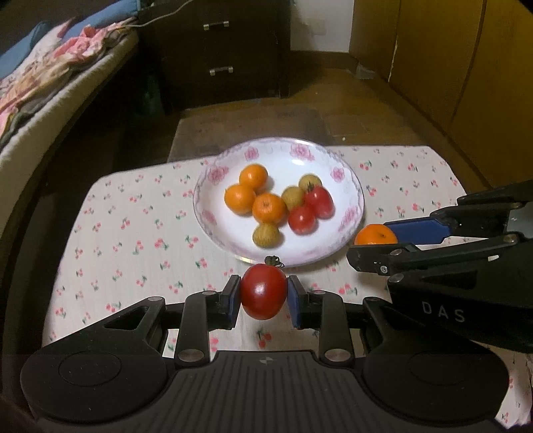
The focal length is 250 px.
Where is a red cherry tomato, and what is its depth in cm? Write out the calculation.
Location: (263, 284)
Endpoints: (263, 263), (263, 319)
Size in pixels = 319 - 263 = 56 px
Physical size ≈ 3.4 cm
Distance = focal length × physical size / size in pixels = 250 × 3.4 / 56 = 15.2 cm
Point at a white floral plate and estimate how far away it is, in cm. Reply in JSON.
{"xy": [287, 158], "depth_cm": 32.0}
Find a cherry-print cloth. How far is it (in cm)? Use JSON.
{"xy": [137, 242], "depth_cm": 26.6}
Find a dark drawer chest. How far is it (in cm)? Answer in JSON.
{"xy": [217, 51], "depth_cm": 76.1}
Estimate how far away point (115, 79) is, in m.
0.495
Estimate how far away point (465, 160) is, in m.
0.594
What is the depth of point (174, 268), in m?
0.247
